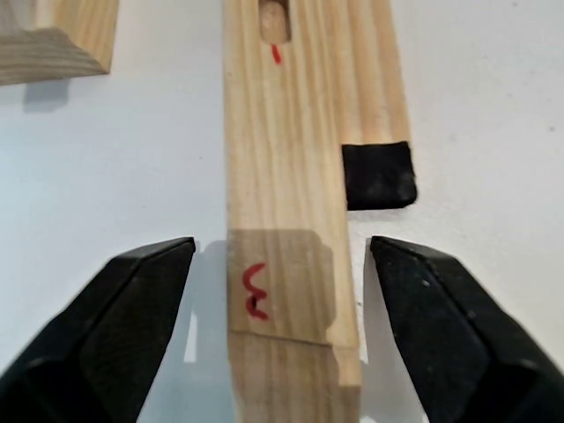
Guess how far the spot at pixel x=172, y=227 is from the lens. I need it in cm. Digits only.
10.4
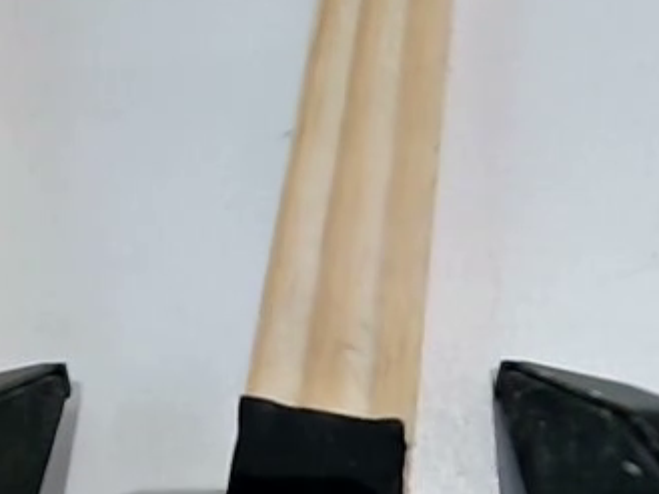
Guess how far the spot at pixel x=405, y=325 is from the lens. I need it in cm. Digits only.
9.4
